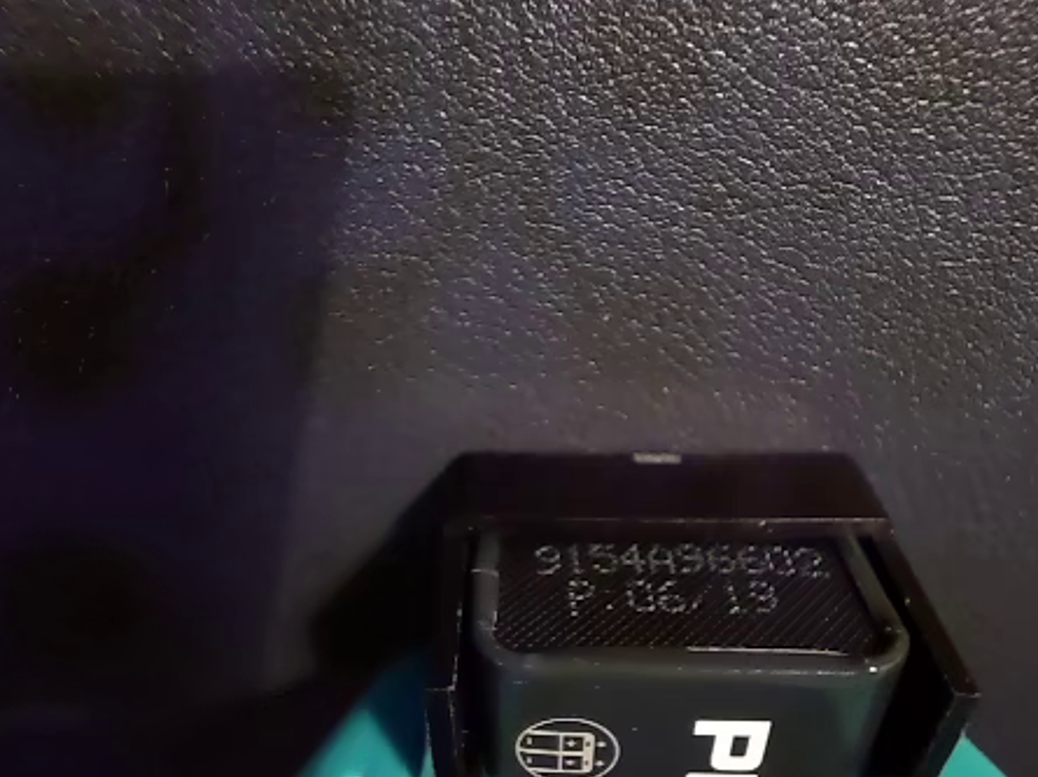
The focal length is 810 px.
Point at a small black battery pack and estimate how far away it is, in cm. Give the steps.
Location: (684, 675)
Opposite edges: (486, 757), (866, 757)
Span in the image = 866 − 486 = 380 px
Physical span ≈ 4.0 cm
Depth = focal length × physical span / span in the image = 810 × 4.0 / 380 = 8.5 cm
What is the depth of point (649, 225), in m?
0.095
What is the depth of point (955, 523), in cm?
11.1
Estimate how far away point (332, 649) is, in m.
0.130
